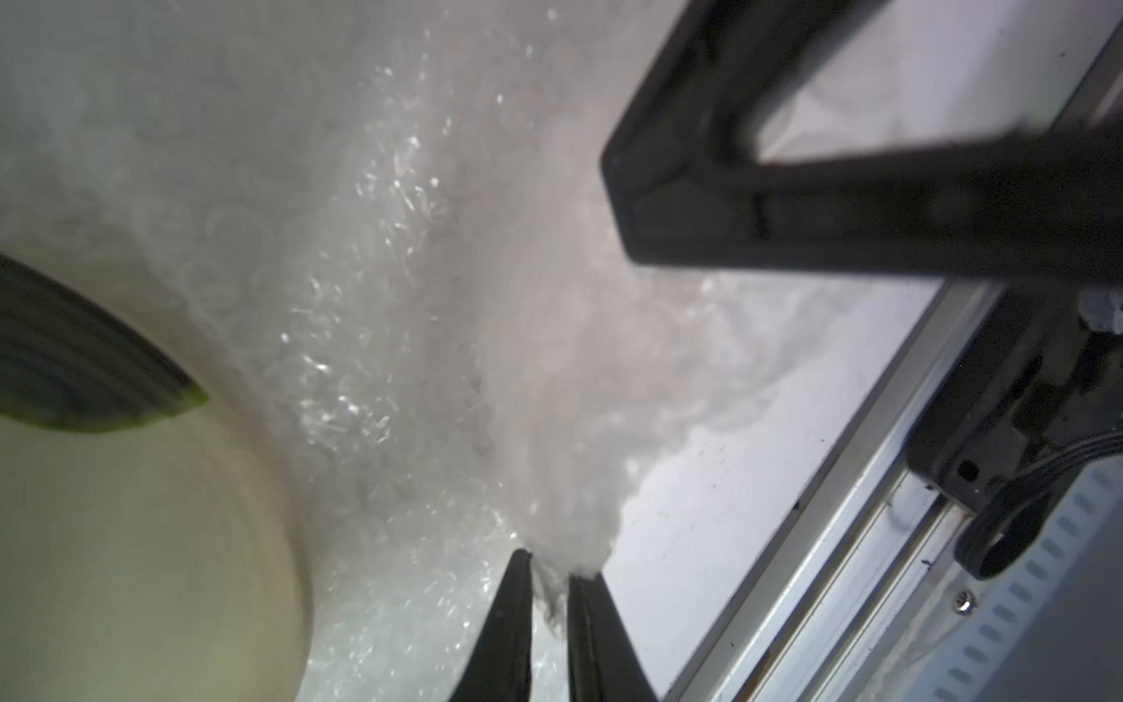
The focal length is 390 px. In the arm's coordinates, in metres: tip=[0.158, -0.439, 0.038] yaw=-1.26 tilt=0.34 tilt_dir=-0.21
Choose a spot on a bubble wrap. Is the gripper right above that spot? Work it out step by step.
Bubble wrap: at (310, 181)
Spot straight below the gripper: (542, 506)
Gap right in the image ~ -0.053 m
Gap up in the image ~ 0.085 m
Image right, in the arm's axes = (cos(yaw), sin(yaw)) = (cos(-1.26), sin(-1.26)) = (0.306, -0.952)
Image up, in the arm's axes = (-sin(yaw), cos(yaw)) = (0.952, 0.306)
Move = gap right * image right + gap up * image up = -0.053 * (0.306, -0.952) + 0.085 * (0.952, 0.306) = (0.065, 0.076) m
Goal = tip + move = (0.158, -0.439) + (0.065, 0.076) = (0.223, -0.363) m
Length of the move = sqrt(0.065**2 + 0.076**2) = 0.100 m
Lined up (within 0.02 m)? 0.100 >= 0.02, so no
